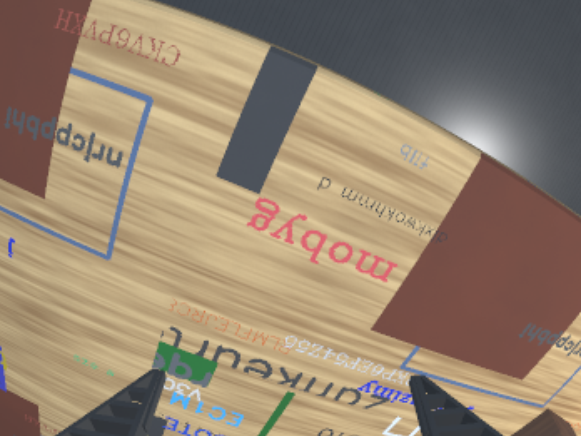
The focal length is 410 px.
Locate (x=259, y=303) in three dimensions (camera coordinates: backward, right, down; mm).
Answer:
(-185, -14, 39)

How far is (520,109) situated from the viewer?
2.637 feet

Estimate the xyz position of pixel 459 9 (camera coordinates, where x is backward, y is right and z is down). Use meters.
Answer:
(-0.727, 0.345, -0.439)

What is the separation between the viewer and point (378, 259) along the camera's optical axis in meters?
0.173

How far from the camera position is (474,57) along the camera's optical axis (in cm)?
76.7

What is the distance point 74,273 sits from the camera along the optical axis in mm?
183

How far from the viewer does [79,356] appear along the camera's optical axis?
0.207m

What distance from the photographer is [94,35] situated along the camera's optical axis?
0.138 meters

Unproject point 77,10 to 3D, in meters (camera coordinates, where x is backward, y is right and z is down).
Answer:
(-0.133, -0.084, -0.083)

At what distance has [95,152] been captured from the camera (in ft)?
0.518

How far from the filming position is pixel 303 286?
0.591ft

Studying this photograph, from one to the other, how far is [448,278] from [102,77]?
6.73 inches

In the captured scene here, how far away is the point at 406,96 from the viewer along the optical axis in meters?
0.813
